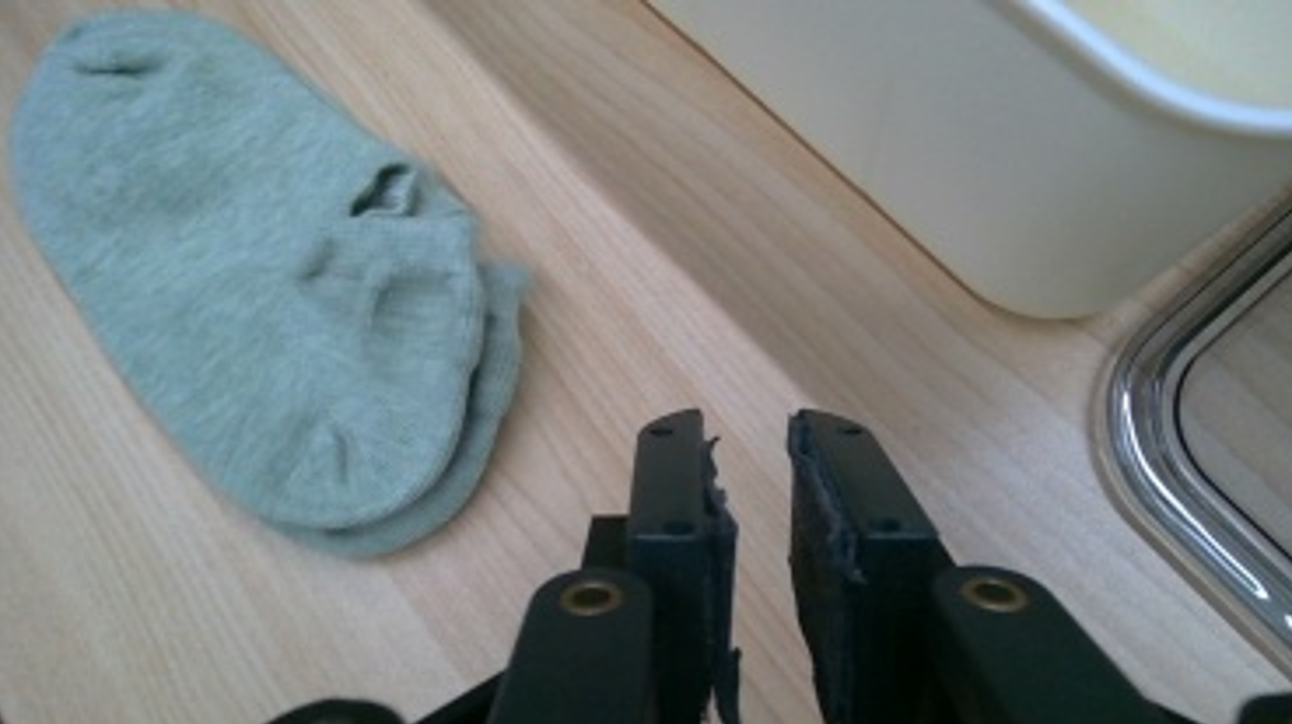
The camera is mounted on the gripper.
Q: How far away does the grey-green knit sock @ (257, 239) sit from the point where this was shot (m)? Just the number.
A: 0.188
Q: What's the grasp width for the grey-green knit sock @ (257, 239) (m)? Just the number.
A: 0.081
